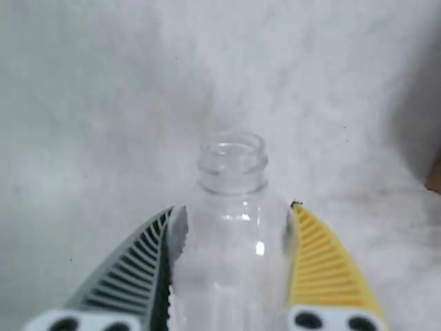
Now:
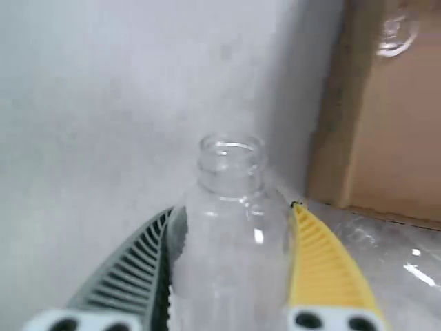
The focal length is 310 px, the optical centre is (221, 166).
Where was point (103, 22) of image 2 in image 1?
out of view
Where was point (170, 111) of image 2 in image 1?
[301, 14]
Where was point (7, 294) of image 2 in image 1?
[45, 200]
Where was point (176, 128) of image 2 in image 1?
[302, 41]
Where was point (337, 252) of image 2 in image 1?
on the gripper
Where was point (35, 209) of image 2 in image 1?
[96, 104]
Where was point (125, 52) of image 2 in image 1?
out of view
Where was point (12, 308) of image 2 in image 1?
[50, 217]
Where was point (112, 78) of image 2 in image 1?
out of view
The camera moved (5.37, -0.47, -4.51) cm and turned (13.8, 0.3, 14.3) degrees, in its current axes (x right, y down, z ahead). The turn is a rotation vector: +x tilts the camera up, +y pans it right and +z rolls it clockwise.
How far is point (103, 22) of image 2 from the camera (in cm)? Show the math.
Same point in image 1: out of view, so can't triangulate
Estimated depth ≈ 19.6 cm
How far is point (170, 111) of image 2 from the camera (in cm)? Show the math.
Same point in image 1: (301, 14)
Lens distortion: small
With the camera's turn undone = (301, 14) rotated by (-13.8, -0.3, -14.3) degrees = (265, 85)
Parallax in x = 265 − 170 = 95 px
Pixels from centre = 265 − 221 = 44 px
Depth = (focal length × move right − pixels from centre × move ahead) / parallax = (310 × 5.37 − 44 × (-4.51)) / 95 = (1664.7 − (-198.44)) / 95 = 1863.14 / 95 = 19.6 cm
